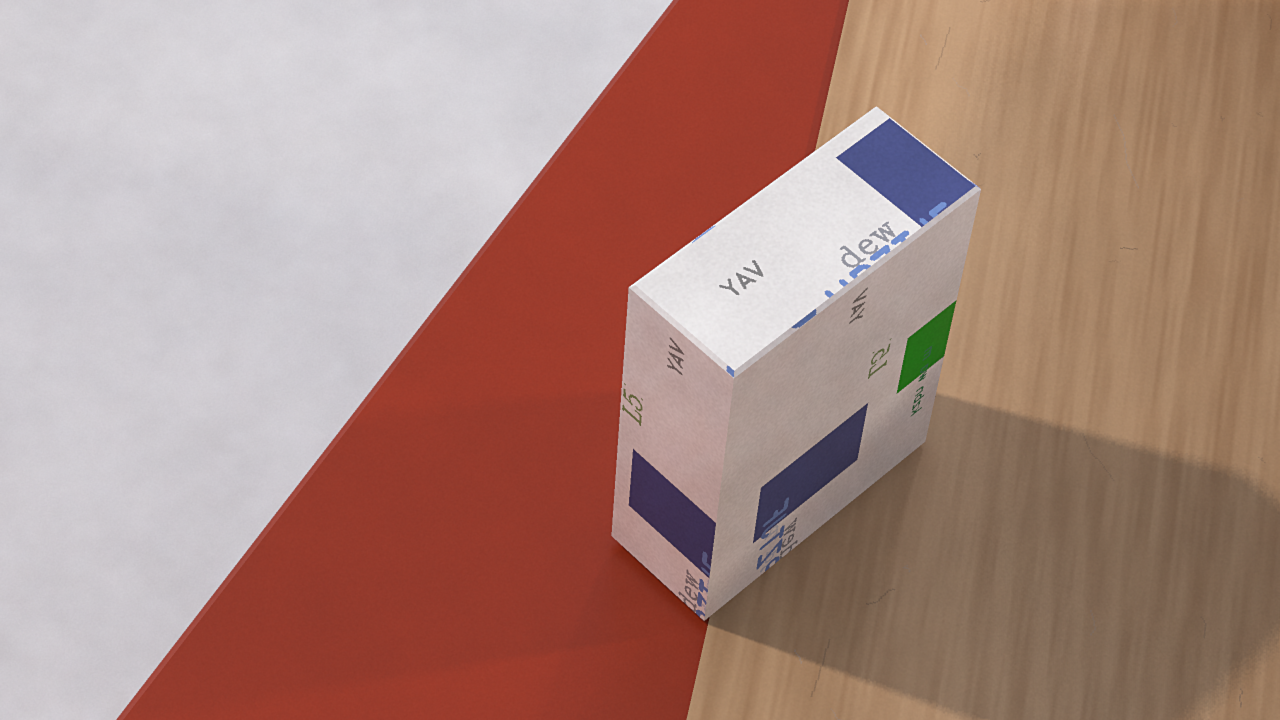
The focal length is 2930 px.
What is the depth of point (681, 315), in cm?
51.9
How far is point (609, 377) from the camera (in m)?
0.617
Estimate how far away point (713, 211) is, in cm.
64.4
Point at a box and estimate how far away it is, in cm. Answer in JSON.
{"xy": [787, 359], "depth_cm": 52.5}
